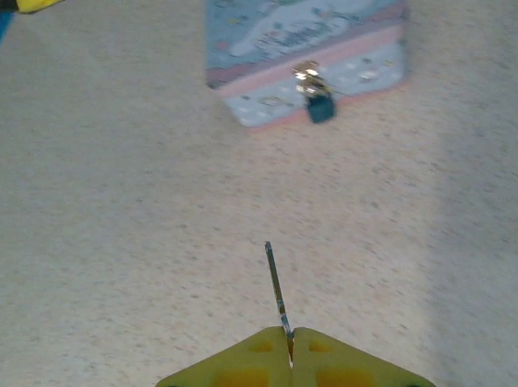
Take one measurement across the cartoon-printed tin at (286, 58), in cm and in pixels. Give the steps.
Physical size ≈ 17.5 cm
Edge pixels: (207, 58), (404, 58)
Apparent size = 404 − 207 = 197 px
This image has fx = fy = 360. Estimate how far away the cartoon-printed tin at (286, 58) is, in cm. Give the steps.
Depth = focal length × physical size / apparent size = 360 × 17.5 / 197 = 32.0 cm
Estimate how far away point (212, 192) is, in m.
0.369
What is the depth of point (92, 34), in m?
0.561
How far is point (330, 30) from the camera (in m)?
0.291
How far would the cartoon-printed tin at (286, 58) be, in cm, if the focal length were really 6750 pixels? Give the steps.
Depth = focal length × physical size / apparent size = 6750 × 17.5 / 197 = 599.6 cm
